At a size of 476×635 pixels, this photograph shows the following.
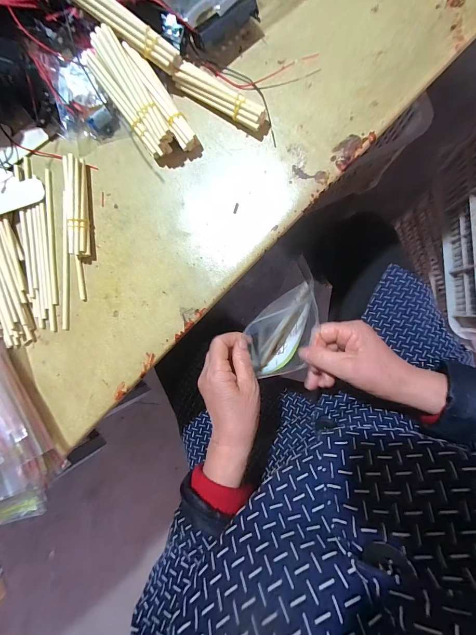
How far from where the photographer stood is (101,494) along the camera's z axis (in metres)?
1.116

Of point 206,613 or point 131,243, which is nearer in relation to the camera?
point 206,613

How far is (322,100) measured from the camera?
10.87 inches

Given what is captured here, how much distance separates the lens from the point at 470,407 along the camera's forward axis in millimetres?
261

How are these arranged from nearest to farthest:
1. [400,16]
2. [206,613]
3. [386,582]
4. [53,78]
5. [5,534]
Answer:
[386,582] < [206,613] < [400,16] < [53,78] < [5,534]

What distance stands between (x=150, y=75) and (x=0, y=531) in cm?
157.8

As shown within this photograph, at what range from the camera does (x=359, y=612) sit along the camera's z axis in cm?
14.8

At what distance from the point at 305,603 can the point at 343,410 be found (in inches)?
9.70

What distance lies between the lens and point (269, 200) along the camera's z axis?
284 millimetres

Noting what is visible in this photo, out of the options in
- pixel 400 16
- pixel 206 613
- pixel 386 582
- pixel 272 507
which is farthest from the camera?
pixel 400 16

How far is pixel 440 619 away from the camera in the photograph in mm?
123

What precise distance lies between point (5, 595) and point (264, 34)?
187.3 centimetres

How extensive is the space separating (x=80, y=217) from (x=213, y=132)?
0.162 meters

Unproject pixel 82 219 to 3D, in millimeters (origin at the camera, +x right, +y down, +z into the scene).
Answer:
(-162, -103, 308)

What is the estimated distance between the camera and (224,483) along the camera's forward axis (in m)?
0.306

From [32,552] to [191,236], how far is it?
1.485 metres

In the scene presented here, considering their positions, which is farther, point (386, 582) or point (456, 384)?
point (456, 384)

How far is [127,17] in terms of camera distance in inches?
10.12

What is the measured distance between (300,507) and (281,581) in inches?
1.72

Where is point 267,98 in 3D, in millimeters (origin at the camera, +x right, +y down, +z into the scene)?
(29, -210, 284)

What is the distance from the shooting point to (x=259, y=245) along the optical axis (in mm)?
287

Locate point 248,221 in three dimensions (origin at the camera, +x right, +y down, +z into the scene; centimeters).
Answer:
(1.0, -9.4, 28.9)

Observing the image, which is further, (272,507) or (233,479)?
(233,479)
